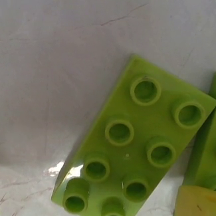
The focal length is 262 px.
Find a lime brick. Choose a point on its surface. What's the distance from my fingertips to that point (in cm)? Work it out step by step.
Where the fingertips would meet: pixel (86, 199), depth ≈ 9.3 cm
Lime brick: pixel (128, 143), depth ≈ 9.1 cm
Ahead = object depth - fingertip depth = 9.1 - 9.3 = -0.2 cm
Right of the fingertips ≈ 1.5 cm
Down from the fingertips ≈ -2.0 cm
Distance = √(ahead² + right² + down²) = √((-0.2)² + 1.5² + (-2.0)²) = 2.5 cm
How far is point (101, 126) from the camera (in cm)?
9.1
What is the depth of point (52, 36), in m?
0.092
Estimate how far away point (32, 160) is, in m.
0.107
